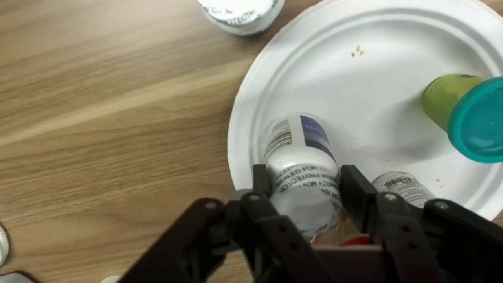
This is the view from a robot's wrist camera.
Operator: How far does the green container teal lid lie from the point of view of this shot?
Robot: 17.2 cm
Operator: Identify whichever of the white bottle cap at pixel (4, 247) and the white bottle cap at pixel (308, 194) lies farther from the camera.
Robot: the white bottle cap at pixel (4, 247)
